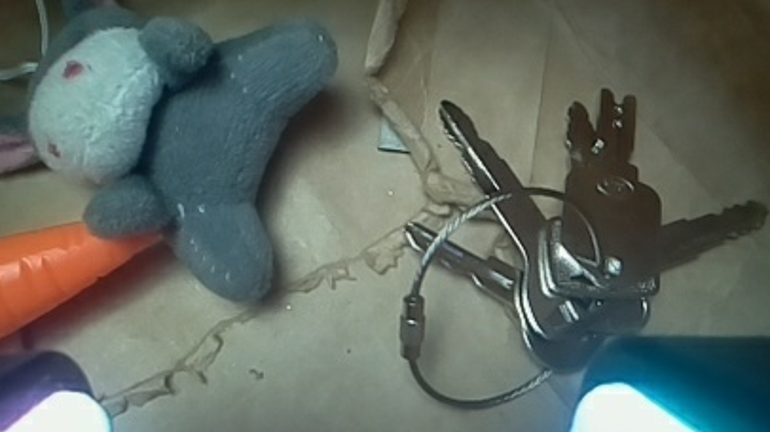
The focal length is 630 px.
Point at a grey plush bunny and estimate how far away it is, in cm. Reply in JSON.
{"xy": [167, 118], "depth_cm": 12.5}
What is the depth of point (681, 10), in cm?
14.4
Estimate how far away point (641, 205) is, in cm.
14.5
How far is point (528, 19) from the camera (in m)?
0.160
